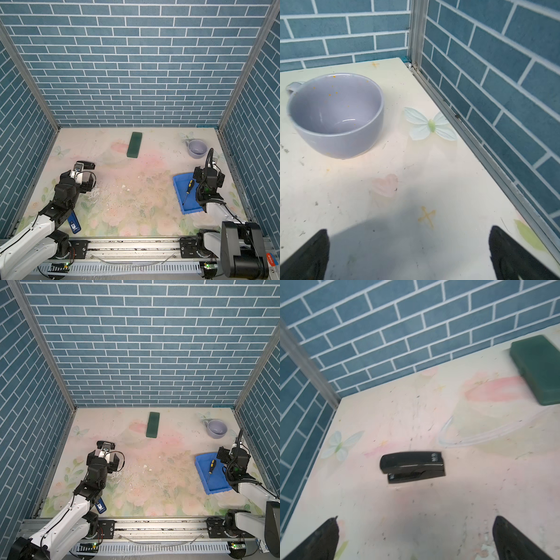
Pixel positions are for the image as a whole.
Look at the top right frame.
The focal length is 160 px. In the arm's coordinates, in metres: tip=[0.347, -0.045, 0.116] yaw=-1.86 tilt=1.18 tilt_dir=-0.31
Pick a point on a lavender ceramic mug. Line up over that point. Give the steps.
Lavender ceramic mug: pixel (337, 118)
Going straight down, the gripper lands at: (399, 260)
Gap right in the image ~ -0.108 m
Gap up in the image ~ 0.180 m
Image right, in the arm's axes = (cos(yaw), sin(yaw)) = (cos(-1.86), sin(-1.86)) = (-0.285, -0.958)
Image up, in the arm's axes = (-sin(yaw), cos(yaw)) = (0.958, -0.285)
Move = gap right * image right + gap up * image up = -0.108 * (-0.285, -0.958) + 0.180 * (0.958, -0.285) = (0.203, 0.052) m
Goal = tip + move = (0.347, -0.045) + (0.203, 0.052) = (0.550, 0.007) m
Length of the move = sqrt(0.203**2 + 0.052**2) = 0.210 m
Lined up before moving (within 0.02 m)? 0.210 >= 0.02, so no
